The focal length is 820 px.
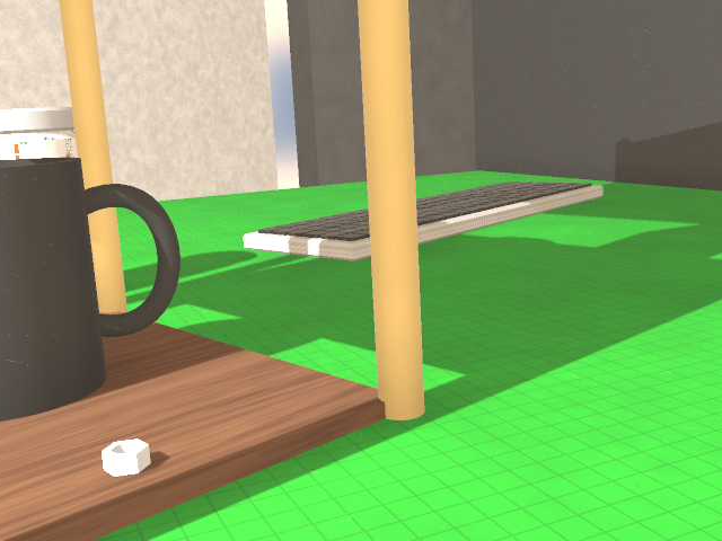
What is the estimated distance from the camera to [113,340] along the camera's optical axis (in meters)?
0.418

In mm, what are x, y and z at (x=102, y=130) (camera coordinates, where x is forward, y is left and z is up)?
(464, 147, 80)

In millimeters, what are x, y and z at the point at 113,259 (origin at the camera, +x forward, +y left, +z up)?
(477, 145, 6)

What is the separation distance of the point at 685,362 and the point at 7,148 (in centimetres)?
40.5

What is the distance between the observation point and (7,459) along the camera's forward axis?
27.7 cm

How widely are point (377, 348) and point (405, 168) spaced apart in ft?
0.227

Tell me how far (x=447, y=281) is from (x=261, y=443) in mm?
288

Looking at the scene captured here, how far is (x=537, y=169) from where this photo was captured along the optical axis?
49.45 inches

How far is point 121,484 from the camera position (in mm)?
253

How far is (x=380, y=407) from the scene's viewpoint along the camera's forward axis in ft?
1.015

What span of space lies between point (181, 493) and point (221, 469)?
15 mm

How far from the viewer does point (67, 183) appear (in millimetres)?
323

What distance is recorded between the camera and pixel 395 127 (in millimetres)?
288

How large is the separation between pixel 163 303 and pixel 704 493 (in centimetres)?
22.7

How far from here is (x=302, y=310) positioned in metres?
0.488

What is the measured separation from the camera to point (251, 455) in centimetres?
26.9

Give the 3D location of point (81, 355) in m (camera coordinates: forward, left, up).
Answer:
(0.333, 0.114, -0.035)

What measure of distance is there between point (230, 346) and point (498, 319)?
14.6 cm
